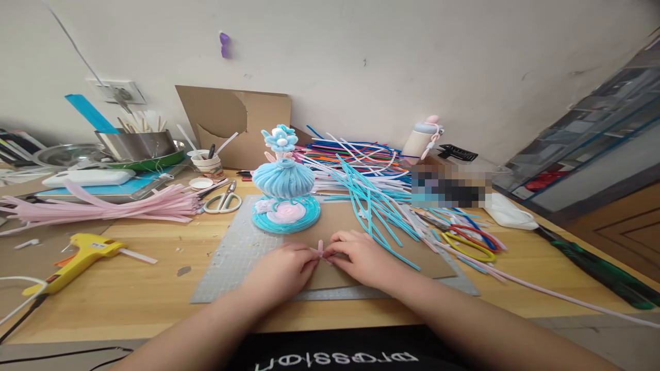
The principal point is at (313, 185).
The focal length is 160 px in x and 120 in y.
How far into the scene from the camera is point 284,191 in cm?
23.7

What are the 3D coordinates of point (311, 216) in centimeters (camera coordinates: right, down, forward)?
(-0.4, 9.2, 36.6)

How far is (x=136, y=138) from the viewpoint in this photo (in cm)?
43.5

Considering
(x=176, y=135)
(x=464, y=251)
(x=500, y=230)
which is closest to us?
(x=464, y=251)

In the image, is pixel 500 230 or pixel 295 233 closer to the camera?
pixel 295 233

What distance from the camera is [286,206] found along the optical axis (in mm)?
391

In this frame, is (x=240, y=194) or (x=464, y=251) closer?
(x=464, y=251)

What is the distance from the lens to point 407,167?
2.060 feet

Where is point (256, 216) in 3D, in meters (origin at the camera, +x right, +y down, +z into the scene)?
(-0.127, 0.093, 0.366)

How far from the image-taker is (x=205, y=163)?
47.0 cm

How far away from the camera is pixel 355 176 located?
1.471 feet

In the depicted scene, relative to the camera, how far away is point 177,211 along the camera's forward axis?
380 mm

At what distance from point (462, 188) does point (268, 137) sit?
633mm

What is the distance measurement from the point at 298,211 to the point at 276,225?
6.3 centimetres

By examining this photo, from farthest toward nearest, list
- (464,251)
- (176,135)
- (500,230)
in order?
(176,135)
(500,230)
(464,251)

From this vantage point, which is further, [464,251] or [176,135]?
[176,135]

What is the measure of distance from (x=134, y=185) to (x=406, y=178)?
29.10 inches

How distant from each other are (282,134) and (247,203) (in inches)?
11.70

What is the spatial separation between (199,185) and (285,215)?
296 mm

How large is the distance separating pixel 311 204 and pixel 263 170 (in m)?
0.19

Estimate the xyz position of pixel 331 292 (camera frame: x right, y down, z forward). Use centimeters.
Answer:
(2.9, 22.4, 25.7)

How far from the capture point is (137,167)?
0.43 m

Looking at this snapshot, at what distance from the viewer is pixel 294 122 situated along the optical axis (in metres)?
0.54
